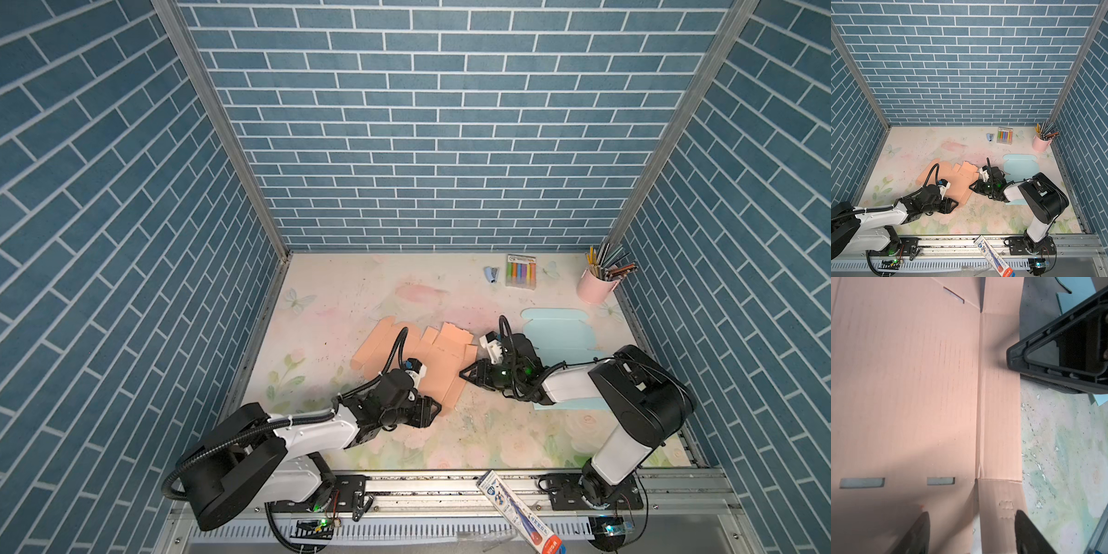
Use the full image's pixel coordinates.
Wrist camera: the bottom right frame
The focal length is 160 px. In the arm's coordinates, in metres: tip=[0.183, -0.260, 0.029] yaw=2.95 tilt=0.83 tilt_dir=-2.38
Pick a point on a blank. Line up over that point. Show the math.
Blank: at (899, 397)
Where the gripper would land: (955, 510)
Offset right in the image ≈ -0.041 m
Offset up in the image ≈ 0.070 m
Image right, in the arm's axes = (cos(yaw), sin(yaw)) = (cos(2.95), sin(2.95)) = (-0.982, 0.190)
Image up, in the arm's axes = (-sin(yaw), cos(yaw)) = (-0.190, -0.982)
Move = offset right × image right + offset up × image up = -0.041 × (-0.982, 0.190) + 0.070 × (-0.190, -0.982) = (0.027, -0.077) m
Target = tip + move = (0.183, -0.260) + (0.027, -0.077) = (0.210, -0.337) m
Distance to move = √(0.027² + (-0.077)²) = 0.082 m
Already lined up (within 0.02 m)? 0.082 ≥ 0.02, so no
